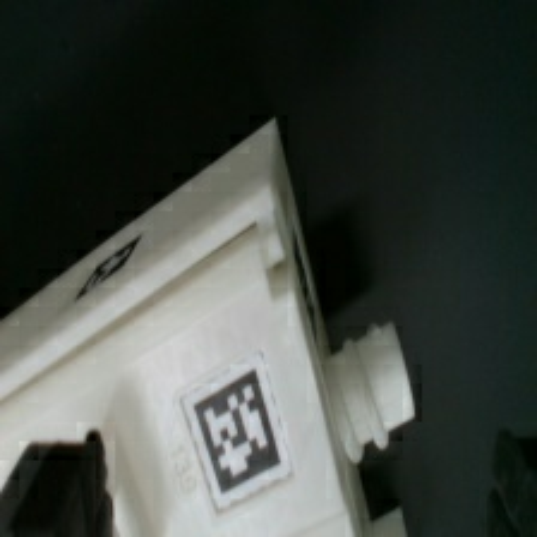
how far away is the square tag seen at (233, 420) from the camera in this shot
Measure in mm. 112 millimetres
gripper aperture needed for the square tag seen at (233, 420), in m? 0.025 metres
